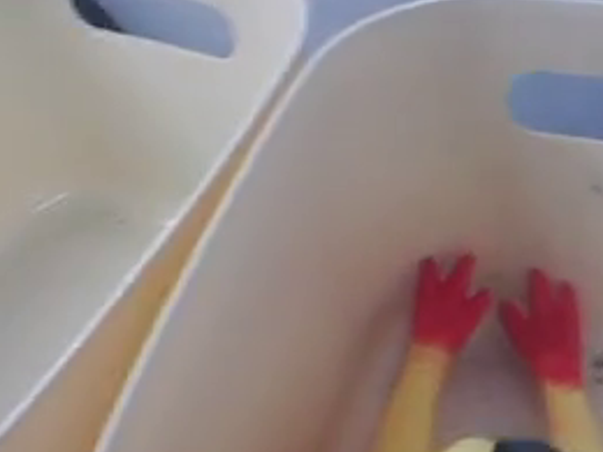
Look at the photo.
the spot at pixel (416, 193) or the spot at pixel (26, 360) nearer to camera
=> spot at pixel (416, 193)
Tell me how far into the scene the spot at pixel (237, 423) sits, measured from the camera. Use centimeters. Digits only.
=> 30.2
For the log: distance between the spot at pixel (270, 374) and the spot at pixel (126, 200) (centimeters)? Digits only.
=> 20.5
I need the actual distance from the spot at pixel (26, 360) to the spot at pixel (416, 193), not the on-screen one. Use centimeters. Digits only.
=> 17.5
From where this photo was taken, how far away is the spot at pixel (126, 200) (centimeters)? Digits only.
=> 50.7
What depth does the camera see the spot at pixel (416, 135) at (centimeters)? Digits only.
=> 37.7
